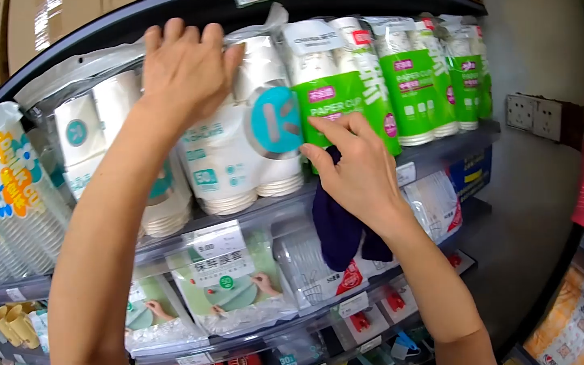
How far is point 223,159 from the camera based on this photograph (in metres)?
0.265

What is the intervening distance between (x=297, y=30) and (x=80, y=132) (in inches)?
11.06

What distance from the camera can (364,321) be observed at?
0.495 m

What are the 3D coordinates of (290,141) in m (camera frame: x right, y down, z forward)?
(-0.002, -0.047, 0.287)

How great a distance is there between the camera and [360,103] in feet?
0.973

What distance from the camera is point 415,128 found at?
0.359 metres

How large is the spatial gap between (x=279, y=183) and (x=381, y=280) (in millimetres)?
293

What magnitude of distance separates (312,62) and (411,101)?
6.73 inches

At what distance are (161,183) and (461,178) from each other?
0.637m

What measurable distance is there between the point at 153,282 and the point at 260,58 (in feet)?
1.155

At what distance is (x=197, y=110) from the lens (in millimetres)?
202

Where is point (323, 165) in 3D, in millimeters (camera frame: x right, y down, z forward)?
(32, -17, 252)

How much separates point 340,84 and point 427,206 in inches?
13.31

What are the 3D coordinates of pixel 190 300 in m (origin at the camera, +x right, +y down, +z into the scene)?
(-0.158, 0.188, 0.341)

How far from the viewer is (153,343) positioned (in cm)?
32.8

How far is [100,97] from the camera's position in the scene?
7.74 inches

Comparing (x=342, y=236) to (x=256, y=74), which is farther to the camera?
(x=342, y=236)

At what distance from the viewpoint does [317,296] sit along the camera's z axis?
40.9 cm

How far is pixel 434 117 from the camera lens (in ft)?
1.153
